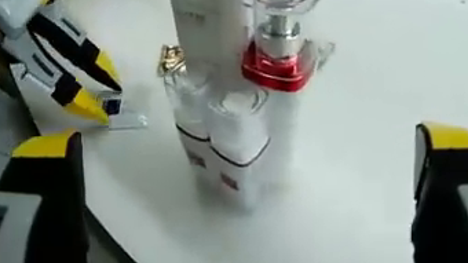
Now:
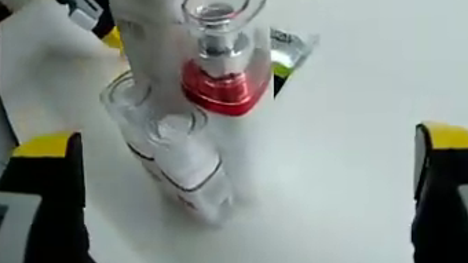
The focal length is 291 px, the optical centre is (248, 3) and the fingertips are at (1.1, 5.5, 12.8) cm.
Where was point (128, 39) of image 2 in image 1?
[188, 28]
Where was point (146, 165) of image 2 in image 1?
[190, 148]
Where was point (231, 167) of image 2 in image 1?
[272, 150]
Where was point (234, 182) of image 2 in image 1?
[271, 167]
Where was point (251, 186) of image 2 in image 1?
[283, 173]
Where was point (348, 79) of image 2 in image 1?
[364, 82]
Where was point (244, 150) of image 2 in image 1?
[283, 135]
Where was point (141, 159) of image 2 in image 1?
[188, 140]
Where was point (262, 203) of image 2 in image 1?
[290, 189]
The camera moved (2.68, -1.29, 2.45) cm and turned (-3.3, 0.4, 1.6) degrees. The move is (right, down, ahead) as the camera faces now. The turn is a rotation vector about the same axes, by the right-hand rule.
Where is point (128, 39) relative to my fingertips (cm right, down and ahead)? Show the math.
Match in image 1: (188, 28)
Lens distortion: too large to triangulate
Estimated depth ~ 14.7 cm
Right of the camera ~ -6.5 cm
Down from the camera ~ 1.9 cm
From the fingertips = (right, down, depth) - fingertips = (-6.5, 1.9, 14.7) - (1.1, 5.5, 12.8) = (-7.6, -3.6, 1.9) cm
Between the fingers? no
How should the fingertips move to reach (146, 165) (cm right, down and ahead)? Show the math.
Match in image 1: (190, 148)
Lens distortion: too large to triangulate
Estimated depth ~ 14.7 cm
Right of the camera ~ -6.1 cm
Down from the camera ~ 9.7 cm
From the fingertips = (right, down, depth) - fingertips = (-6.1, 9.7, 14.7) - (1.1, 5.5, 12.8) = (-7.2, 4.2, 1.9) cm
Between the fingers? no
